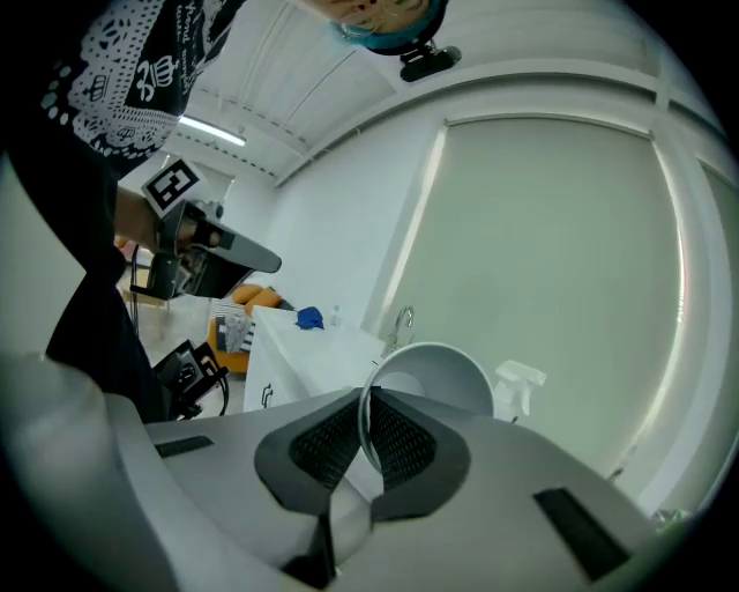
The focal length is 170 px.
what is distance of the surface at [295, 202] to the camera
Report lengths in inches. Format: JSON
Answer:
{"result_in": 86.1}
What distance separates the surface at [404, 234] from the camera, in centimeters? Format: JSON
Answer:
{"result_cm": 96.0}
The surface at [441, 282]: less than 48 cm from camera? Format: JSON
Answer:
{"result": false}
